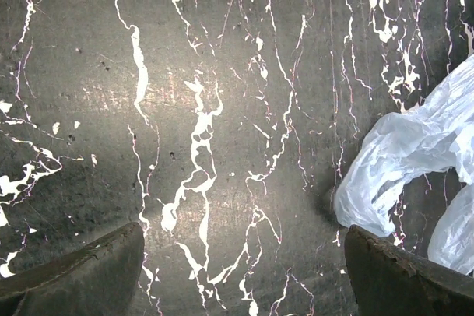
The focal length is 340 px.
> Tell me how far the end effector's fingertips are from the trash bag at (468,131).
(A) 20.9 inches
(B) 9.7 inches
B
